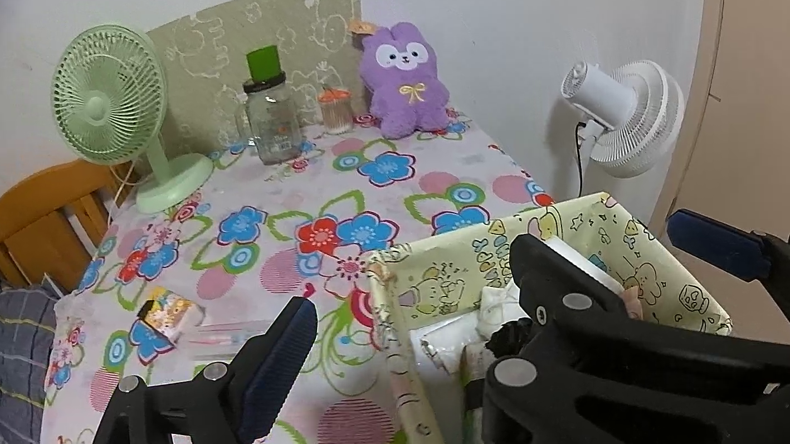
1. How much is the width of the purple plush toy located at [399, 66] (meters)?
The purple plush toy located at [399, 66]: about 0.116 m.
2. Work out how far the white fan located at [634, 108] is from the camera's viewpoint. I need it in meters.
It's 0.627 m away.
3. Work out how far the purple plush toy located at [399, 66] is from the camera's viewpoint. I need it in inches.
Somewhere near 21.0 in.
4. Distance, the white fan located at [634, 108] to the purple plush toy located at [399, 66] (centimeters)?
Best guess: 49.4 cm.
